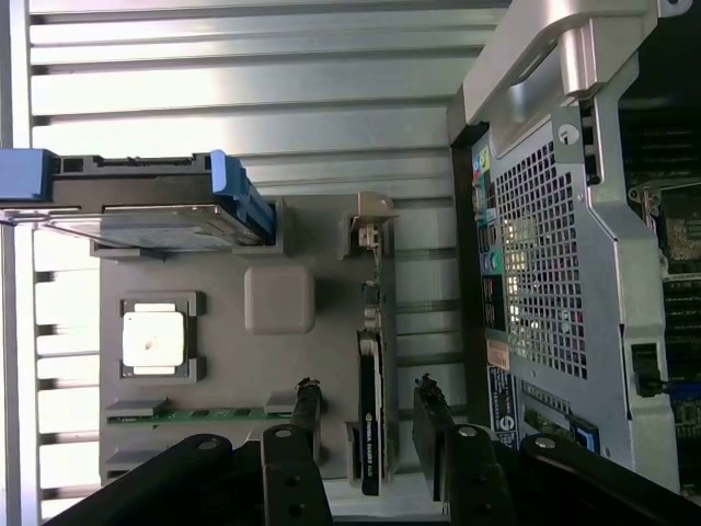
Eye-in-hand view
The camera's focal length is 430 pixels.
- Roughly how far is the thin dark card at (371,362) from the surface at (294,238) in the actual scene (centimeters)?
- Close to 12.2 centimeters.
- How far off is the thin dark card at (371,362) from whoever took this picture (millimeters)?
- 245 millimeters, roughly.
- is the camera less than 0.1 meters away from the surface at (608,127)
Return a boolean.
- false
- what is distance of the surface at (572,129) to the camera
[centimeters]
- Maybe 17.9 centimeters.
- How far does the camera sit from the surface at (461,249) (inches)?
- That's 12.4 inches.
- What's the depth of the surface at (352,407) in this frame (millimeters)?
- Looks like 318 millimeters.
